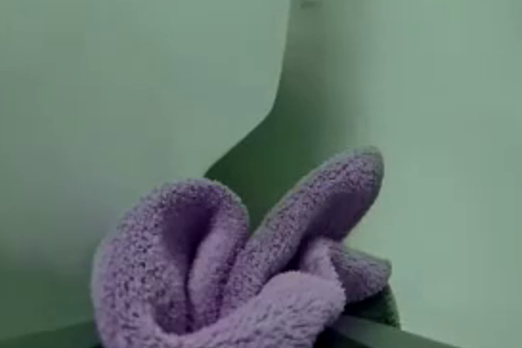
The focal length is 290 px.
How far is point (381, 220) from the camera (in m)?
0.283
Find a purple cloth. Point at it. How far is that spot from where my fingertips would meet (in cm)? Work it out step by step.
Where the fingertips would meet: at (223, 304), depth: about 10.7 cm
Purple cloth: at (207, 316), depth: about 7.2 cm
Forward = object depth - fingertip depth = 7.2 - 10.7 = -3.5 cm
Right of the fingertips: about -0.2 cm
Down from the fingertips: about -1.3 cm
Total distance = sqrt(forward^2 + right^2 + down^2) = sqrt((-3.5)^2 + (-0.2)^2 + (-1.3)^2) = 3.7 cm
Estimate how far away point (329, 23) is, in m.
0.314
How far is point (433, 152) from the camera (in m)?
0.240
